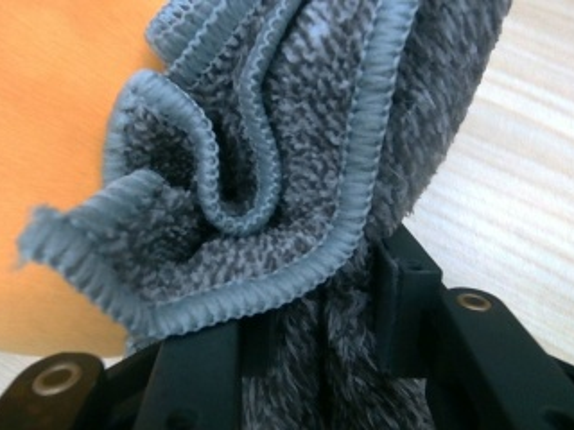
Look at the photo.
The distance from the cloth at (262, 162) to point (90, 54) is 5.7 centimetres.
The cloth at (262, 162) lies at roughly 7.7 centimetres from the camera.
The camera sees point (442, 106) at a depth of 7.5 centimetres.
